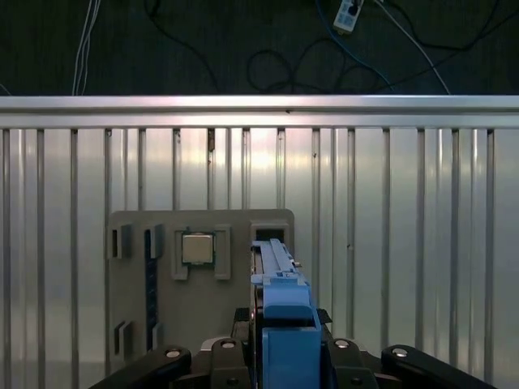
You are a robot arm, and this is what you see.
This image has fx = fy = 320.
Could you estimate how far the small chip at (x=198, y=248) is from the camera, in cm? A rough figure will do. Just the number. 35
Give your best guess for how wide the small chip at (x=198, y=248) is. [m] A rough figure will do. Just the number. 0.03
